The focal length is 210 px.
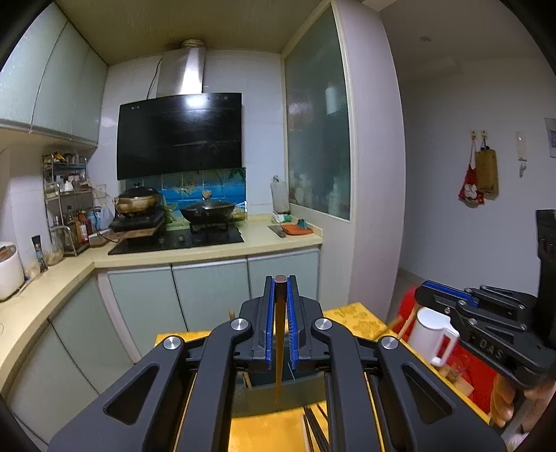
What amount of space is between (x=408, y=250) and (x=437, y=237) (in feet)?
1.386

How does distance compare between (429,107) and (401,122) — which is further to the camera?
(429,107)

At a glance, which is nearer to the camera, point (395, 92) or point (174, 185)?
point (395, 92)

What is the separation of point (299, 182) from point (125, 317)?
1317 millimetres

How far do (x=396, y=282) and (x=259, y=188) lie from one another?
5.800ft

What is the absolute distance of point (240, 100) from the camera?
119.4 cm

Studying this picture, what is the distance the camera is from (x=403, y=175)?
2.781 feet

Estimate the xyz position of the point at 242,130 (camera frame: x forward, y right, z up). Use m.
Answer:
(1.373, -0.243, 0.707)

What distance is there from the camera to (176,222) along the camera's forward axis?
1.377 metres

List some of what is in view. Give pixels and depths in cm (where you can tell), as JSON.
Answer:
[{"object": "dark holder", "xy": [264, 396], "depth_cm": 27.8}, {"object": "dark brown chopstick", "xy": [280, 333]}, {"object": "jug", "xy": [433, 333], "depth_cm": 50.1}]

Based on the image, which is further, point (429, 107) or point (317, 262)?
point (429, 107)

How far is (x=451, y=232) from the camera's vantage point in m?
1.480

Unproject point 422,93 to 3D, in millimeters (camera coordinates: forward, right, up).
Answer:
(1421, 1434, 1367)

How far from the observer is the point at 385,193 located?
831mm

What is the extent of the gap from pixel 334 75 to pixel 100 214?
1.594m

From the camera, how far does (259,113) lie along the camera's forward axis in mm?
1380

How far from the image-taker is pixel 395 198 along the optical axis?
2.810ft

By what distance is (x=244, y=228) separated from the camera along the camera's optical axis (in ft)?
4.340
